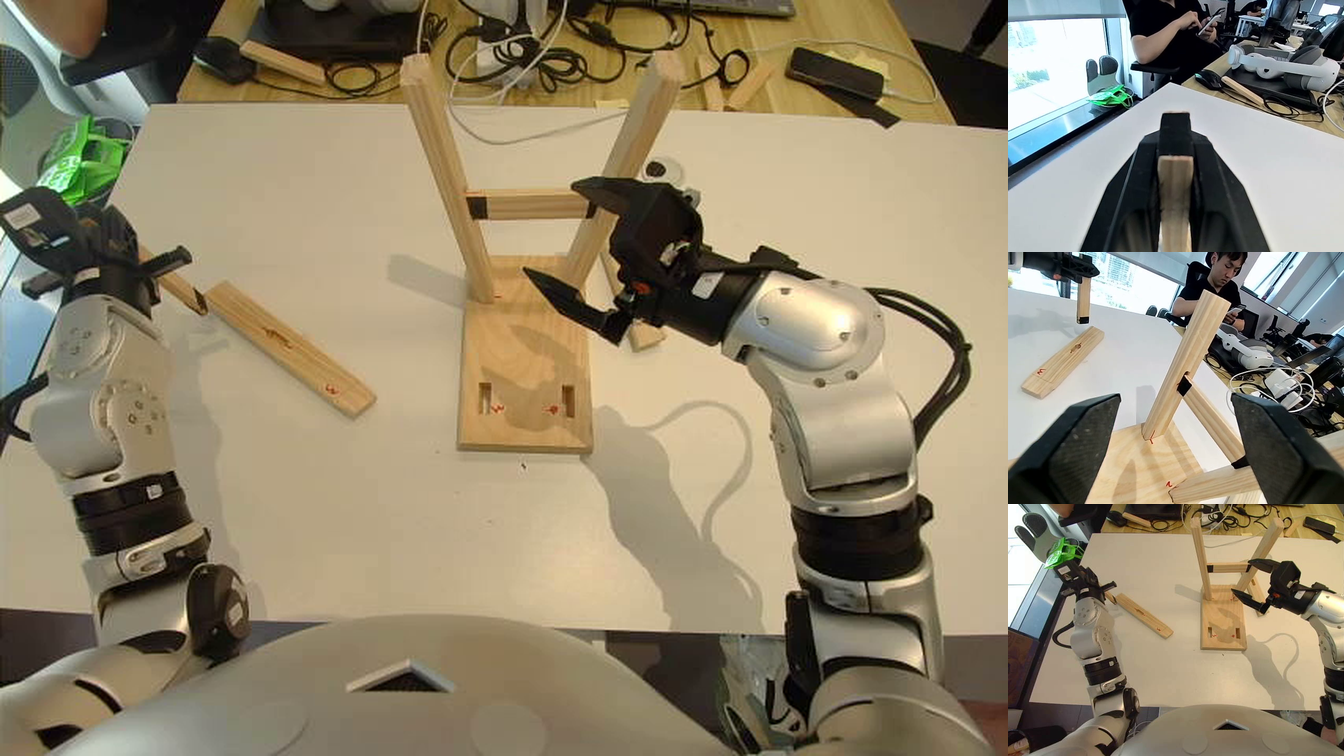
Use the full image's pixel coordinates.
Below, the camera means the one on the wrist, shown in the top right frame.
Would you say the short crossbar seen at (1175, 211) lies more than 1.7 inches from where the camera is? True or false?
True.

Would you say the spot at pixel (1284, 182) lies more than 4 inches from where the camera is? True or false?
True.

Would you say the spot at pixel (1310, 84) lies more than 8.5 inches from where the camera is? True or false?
True.

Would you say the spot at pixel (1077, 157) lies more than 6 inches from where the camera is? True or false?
True.

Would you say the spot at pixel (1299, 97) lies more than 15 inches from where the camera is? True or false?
True.

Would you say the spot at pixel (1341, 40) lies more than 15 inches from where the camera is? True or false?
True.

